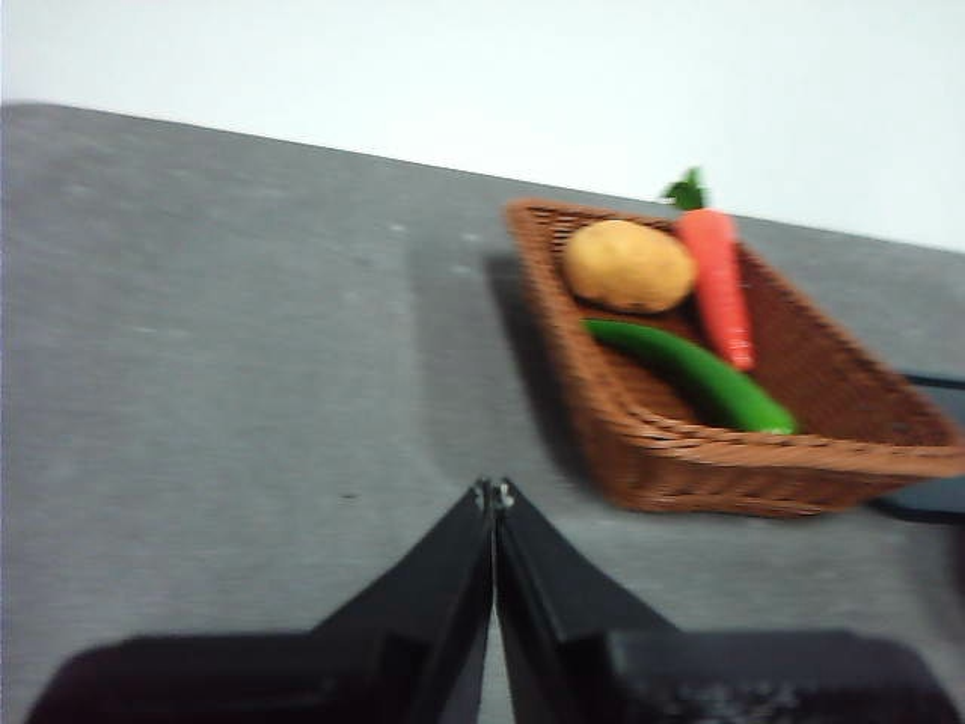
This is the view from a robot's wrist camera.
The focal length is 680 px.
Prompt: If this picture were projected onto a screen, which side would the yellow-orange fruit seen at (629, 264) be on for the audience in front: right or left?
Response: right

Prompt: Is the brown wicker basket seen at (845, 454) closer to the image's left edge than to its right edge?
Response: no

Prompt: Moving your eyes downward from the top of the picture, which do you hit first: the slim dark green pepper seen at (694, 379) or the yellow-orange fruit seen at (629, 264)?
Response: the yellow-orange fruit

